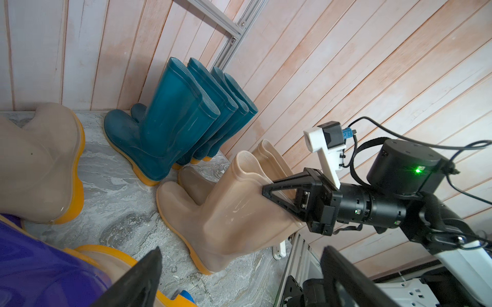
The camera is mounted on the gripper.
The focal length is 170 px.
Operator: Suppose the beige rain boot located at <41, 190> gets bumped leftward in the photo. Does that move it toward the centre?
Robot: no
Operator: If the image were rotated by two quarter turns, would the beige rain boot located at <41, 190> sit on the left or right?
Robot: right
Operator: If the gripper ignored the item closer to the image's bottom edge, which of the beige rain boot located at <41, 190> or the glossy dark-teal rubber boot located at <182, 112> would it pick?
Robot: the glossy dark-teal rubber boot
Operator: If paint floods the photo upward from the bottom, does the beige rain boot located at <41, 190> stay clear of it longer than the glossy dark-teal rubber boot located at <182, 112>?
Robot: no
